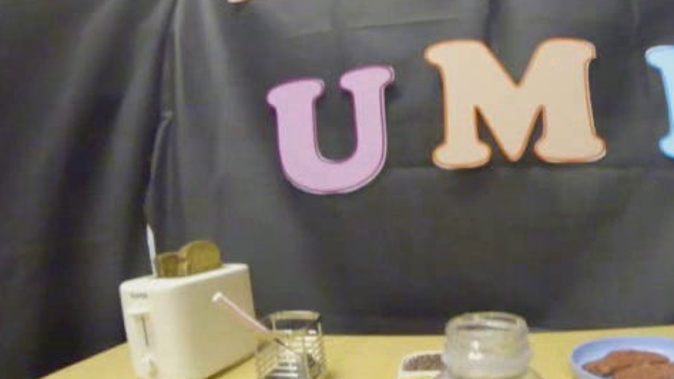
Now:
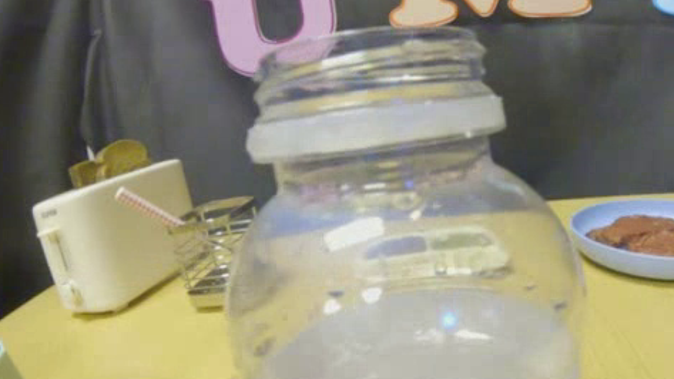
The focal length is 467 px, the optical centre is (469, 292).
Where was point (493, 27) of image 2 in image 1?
[520, 171]
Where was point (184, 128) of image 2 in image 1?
[242, 228]
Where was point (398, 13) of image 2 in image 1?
[440, 151]
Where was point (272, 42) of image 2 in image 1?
[328, 161]
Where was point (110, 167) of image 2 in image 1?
[191, 263]
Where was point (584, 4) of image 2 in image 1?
[599, 150]
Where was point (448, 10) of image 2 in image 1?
[483, 152]
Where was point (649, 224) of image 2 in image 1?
[634, 357]
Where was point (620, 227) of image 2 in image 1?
[610, 360]
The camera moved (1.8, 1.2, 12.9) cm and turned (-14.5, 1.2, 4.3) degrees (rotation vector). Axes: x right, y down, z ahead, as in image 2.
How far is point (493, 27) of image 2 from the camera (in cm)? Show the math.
In image 1: (520, 171)
Lens distortion: too large to triangulate
Depth by eye: about 65.9 cm
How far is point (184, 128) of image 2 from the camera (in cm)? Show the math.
In image 1: (242, 228)
Lens distortion: too large to triangulate
Depth by eye: about 77.1 cm
